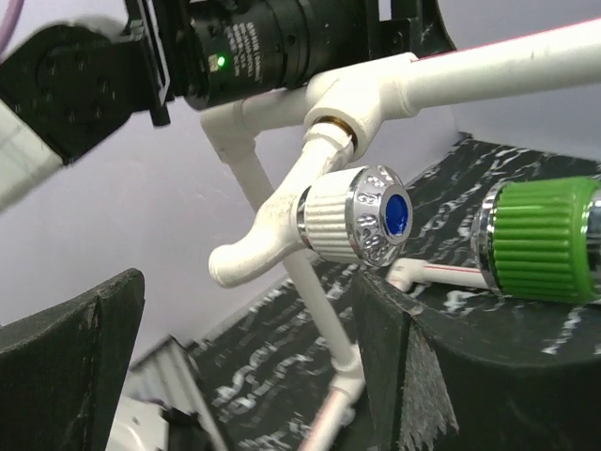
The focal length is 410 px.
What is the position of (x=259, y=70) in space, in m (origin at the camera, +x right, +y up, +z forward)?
(-0.023, 0.084, 0.222)

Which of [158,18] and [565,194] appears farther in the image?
[158,18]

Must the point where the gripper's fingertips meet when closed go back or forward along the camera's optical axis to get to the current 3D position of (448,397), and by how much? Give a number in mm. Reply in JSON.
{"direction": "back", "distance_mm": 75}

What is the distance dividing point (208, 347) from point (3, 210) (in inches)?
20.01

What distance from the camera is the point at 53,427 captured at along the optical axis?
8.0 centimetres

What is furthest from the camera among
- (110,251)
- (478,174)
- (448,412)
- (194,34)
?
(478,174)

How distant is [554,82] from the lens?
0.575 ft

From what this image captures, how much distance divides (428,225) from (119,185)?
0.509 meters

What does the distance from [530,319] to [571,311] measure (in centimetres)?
4.4

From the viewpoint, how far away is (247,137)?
0.304m

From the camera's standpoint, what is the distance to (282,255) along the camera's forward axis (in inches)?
6.87

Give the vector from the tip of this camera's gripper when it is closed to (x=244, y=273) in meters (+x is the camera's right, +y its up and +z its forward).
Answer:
(-0.004, -0.002, 0.027)

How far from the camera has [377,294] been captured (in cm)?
11.6

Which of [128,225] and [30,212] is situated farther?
[128,225]

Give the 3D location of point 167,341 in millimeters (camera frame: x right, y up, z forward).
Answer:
(-246, -214, 729)

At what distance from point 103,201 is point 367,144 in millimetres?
503

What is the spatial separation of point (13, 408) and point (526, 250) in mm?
127

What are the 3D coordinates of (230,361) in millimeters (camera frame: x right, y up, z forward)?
(-113, -217, 640)

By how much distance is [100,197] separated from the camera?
23.16 inches

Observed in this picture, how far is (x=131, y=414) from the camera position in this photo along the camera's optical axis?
0.368 meters

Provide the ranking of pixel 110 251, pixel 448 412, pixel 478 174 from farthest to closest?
pixel 478 174 → pixel 110 251 → pixel 448 412

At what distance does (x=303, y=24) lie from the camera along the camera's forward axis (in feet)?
0.748

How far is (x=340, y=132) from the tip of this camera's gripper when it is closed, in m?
0.096

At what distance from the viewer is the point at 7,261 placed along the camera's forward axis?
1.791 ft

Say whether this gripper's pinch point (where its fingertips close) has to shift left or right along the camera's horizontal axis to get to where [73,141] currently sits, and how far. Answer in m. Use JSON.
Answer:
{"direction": "left", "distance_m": 0.101}

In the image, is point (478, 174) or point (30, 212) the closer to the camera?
point (30, 212)

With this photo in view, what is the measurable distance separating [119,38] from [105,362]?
0.157 meters
